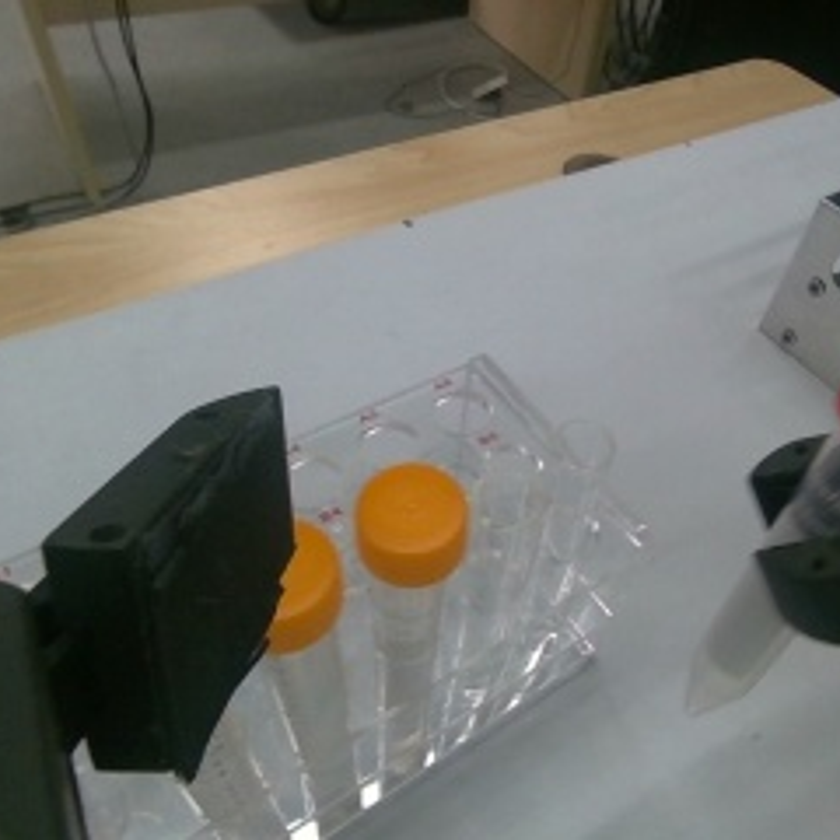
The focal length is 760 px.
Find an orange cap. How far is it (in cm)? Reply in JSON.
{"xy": [411, 502], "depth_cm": 13.7}
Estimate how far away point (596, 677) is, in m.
0.246
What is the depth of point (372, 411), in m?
0.217
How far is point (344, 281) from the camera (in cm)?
36.0
